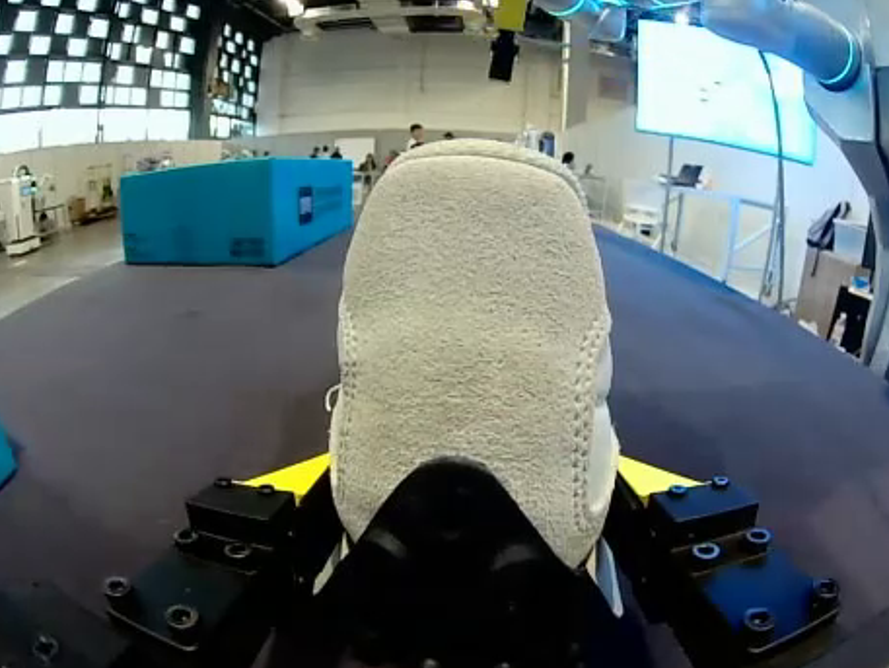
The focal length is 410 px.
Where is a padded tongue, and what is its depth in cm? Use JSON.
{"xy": [475, 359], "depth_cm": 8.0}
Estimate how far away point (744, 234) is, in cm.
309.3
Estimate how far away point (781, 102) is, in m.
1.472
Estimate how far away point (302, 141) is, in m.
6.487
